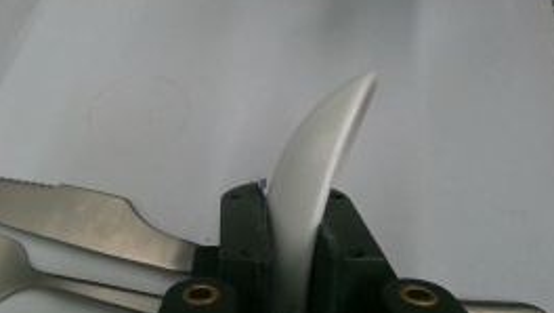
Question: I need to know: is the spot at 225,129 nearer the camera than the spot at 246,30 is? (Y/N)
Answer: Y

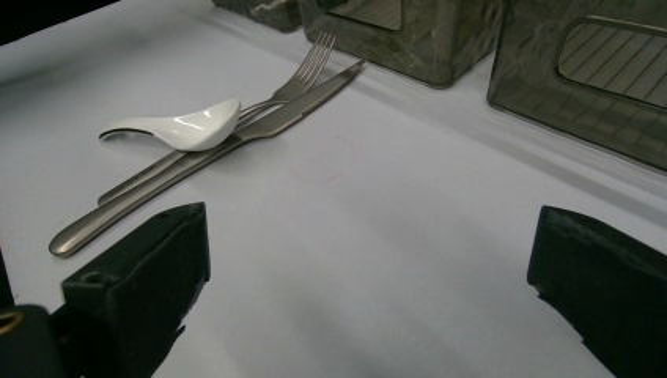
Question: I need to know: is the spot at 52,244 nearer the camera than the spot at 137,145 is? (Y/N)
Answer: Y

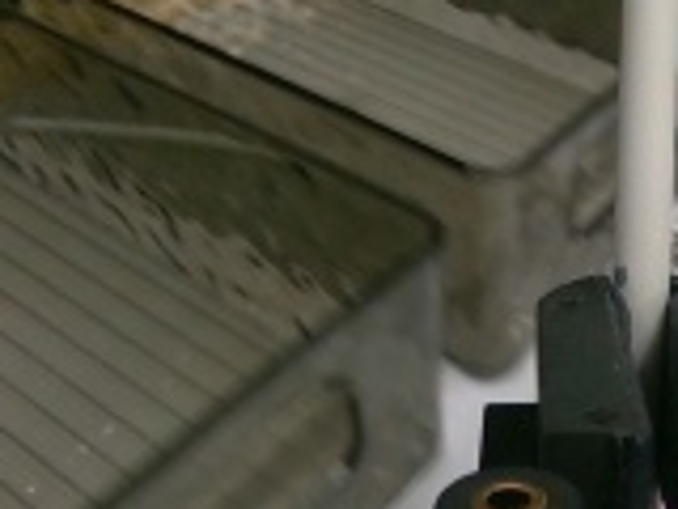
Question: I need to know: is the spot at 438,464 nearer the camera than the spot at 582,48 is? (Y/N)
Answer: Y

